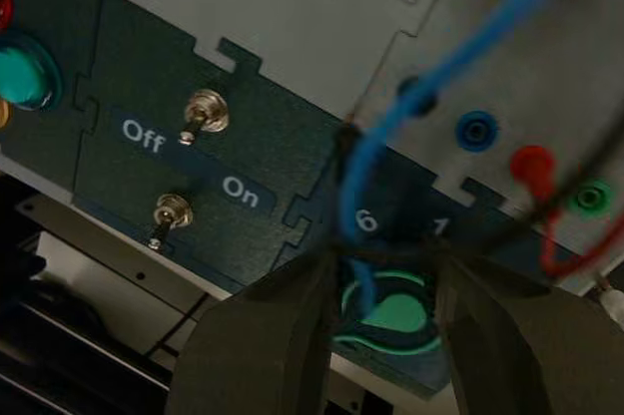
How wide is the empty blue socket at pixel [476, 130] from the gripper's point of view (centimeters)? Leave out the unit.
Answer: 1.4
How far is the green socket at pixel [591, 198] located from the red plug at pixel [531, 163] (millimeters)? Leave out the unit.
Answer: 26
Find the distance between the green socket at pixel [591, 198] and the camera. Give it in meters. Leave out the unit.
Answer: 0.146
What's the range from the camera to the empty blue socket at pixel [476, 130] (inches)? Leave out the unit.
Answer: 5.7
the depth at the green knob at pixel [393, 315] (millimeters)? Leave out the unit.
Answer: 161
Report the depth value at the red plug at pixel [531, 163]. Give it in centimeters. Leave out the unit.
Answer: 14.2
